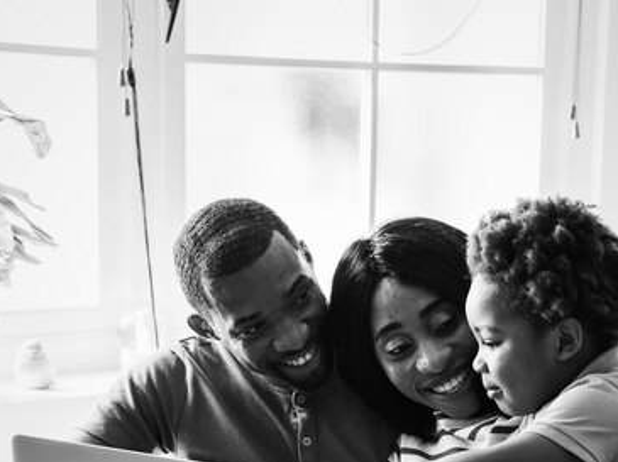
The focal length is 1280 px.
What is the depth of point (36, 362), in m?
2.60
